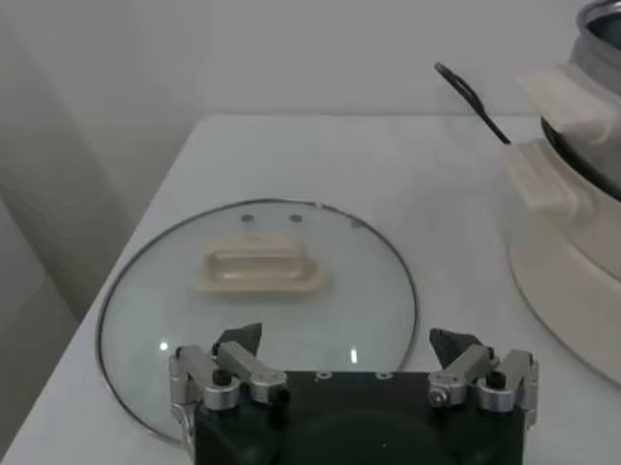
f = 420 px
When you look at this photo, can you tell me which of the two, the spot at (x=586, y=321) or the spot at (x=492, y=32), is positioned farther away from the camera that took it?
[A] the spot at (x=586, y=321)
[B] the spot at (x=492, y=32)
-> B
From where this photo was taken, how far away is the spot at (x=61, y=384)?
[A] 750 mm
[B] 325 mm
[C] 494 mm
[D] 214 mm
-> B
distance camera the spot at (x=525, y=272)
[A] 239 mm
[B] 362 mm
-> B
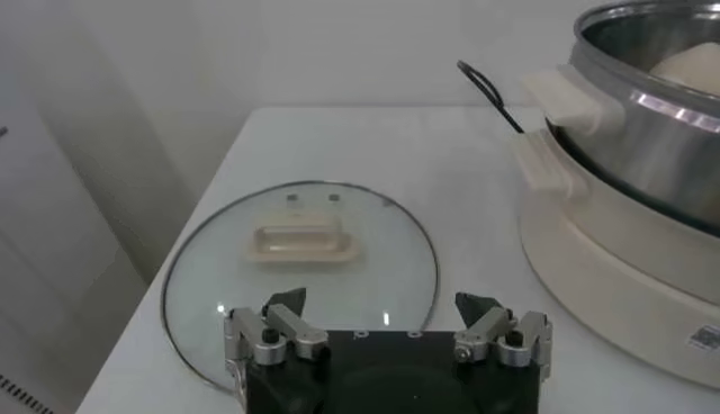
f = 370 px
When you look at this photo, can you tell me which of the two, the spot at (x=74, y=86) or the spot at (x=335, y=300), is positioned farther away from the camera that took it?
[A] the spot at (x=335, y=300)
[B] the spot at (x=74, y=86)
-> B
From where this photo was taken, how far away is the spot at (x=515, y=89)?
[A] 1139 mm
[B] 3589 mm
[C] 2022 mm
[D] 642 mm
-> D
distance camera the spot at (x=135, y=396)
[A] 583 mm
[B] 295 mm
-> B
